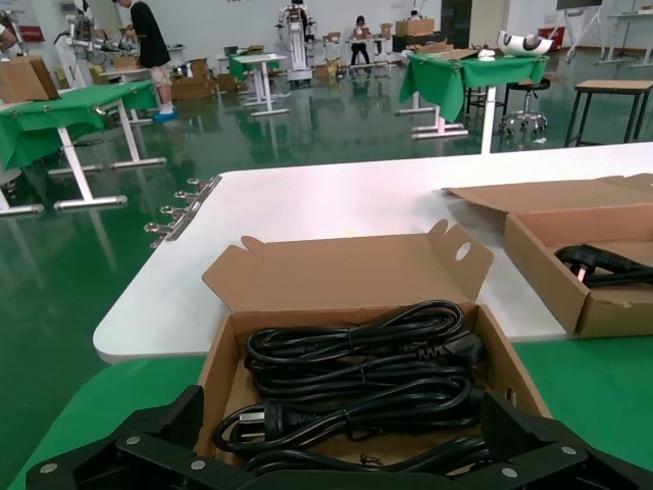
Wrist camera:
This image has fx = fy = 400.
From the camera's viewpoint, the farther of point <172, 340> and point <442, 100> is point <442, 100>.
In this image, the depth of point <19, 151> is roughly 2.603 m.
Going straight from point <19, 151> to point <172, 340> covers 2.942 m.
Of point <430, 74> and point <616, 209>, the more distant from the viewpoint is point <430, 74>.
